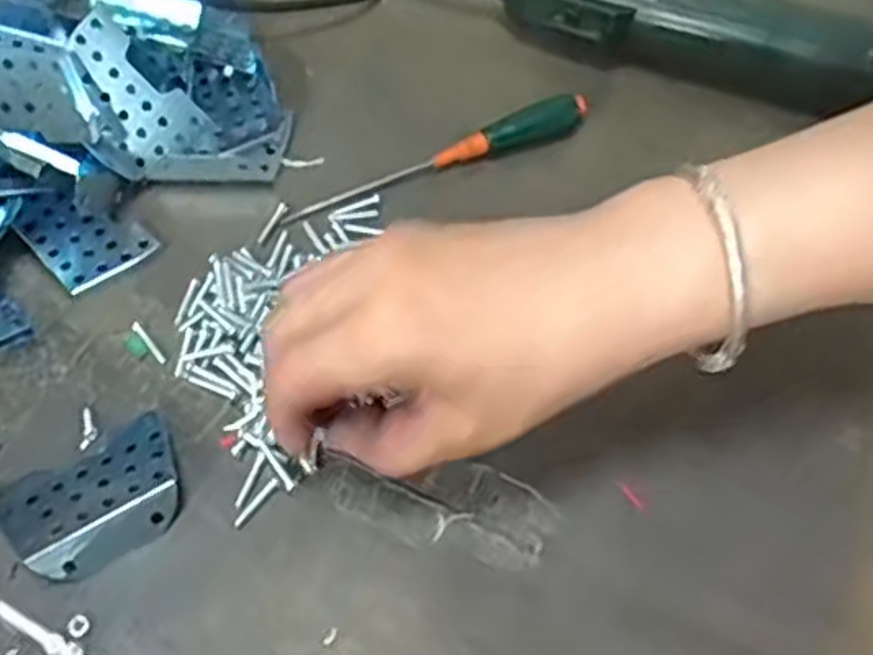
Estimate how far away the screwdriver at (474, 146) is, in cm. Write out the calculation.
Edge pixels: (281, 220), (584, 117)
Physical span across the line of sight ~ 14.8 cm
Apparent span = sqrt((584 - 281)**2 + (220 - 117)**2) = 320 px
Focal length ~ 910 px
Distance from the camera = focal length * physical span / apparent span = 910 * 14.8 / 320 = 42.1 cm
